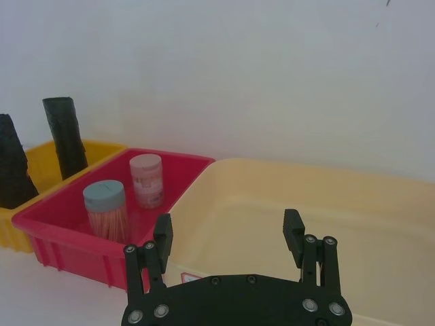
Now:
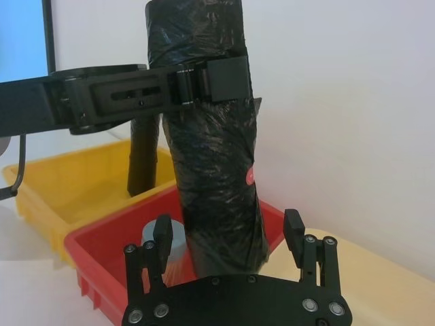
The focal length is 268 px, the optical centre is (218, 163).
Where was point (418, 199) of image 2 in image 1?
[295, 111]
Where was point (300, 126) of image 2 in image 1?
[198, 83]
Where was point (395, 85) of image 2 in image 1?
[253, 30]
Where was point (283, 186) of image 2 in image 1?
[202, 138]
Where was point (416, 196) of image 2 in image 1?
[293, 110]
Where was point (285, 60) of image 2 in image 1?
[169, 30]
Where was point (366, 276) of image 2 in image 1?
[275, 178]
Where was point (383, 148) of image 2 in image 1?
[261, 81]
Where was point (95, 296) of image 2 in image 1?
[58, 258]
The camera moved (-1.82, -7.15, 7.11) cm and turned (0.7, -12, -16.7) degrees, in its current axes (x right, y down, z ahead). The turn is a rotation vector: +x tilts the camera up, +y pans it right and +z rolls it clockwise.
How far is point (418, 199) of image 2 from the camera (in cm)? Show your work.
Match in image 1: (295, 111)
Lens distortion: small
Corrected for the turn = (295, 111) rotated by (-0.7, 12, 16.7) degrees = (373, 145)
Disparity in y = 145 - 199 = -54 px
Pixels from centre = 145 - 163 = -18 px
Depth = (focal length * move down - pixels from centre * move ahead) / disparity = (268 * (-7.15) - (-18) * 7.11) / (-54) = (-1916.2 - (-127.98)) / (-54) = -1788.22 / (-54) = 33.1 cm
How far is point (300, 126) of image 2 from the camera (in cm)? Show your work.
Match in image 1: (198, 83)
Lens distortion: small
Corrected for the turn = (198, 83) rotated by (-0.7, 12, 16.7) degrees = (277, 91)
Disparity in y = 91 - 126 = -35 px
Pixels from centre = 91 - 163 = -72 px
Depth = (focal length * move down - pixels from centre * move ahead) / disparity = (268 * (-7.15) - (-72) * 7.11) / (-35) = (-1916.2 - (-511.92)) / (-35) = -1404.28 / (-35) = 40.1 cm
